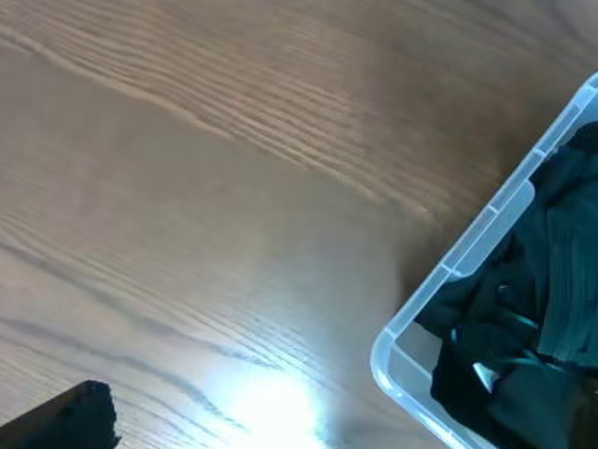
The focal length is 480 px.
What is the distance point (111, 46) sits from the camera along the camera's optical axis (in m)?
0.496

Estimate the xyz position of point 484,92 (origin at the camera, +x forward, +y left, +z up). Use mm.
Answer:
(452, -180, 128)

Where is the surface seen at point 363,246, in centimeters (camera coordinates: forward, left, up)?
(45.0, -6.2, -2.1)

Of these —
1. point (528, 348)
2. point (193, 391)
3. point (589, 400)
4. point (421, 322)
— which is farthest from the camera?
point (193, 391)

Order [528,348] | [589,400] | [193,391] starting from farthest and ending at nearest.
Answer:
[193,391], [528,348], [589,400]

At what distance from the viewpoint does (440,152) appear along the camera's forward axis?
17.75 inches

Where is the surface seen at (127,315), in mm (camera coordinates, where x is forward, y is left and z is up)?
(466, 164, -88)

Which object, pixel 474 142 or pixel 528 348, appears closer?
pixel 528 348

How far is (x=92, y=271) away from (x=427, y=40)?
39.9 centimetres

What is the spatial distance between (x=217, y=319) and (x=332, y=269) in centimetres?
12.0

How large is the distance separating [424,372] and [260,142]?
10.49 inches

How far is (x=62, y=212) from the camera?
483 millimetres

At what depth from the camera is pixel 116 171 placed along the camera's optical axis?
48.2 cm

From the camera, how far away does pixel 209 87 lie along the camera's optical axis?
0.481m

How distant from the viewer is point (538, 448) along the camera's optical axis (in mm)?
325

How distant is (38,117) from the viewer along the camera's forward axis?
0.496 m

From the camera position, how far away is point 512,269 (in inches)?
13.69

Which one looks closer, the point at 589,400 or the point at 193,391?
the point at 589,400

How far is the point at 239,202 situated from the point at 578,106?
0.299m

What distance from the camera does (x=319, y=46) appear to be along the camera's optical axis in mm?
474

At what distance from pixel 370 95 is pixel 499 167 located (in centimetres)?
14.2

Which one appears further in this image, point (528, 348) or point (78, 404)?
point (528, 348)

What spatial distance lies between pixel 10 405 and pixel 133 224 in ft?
0.692
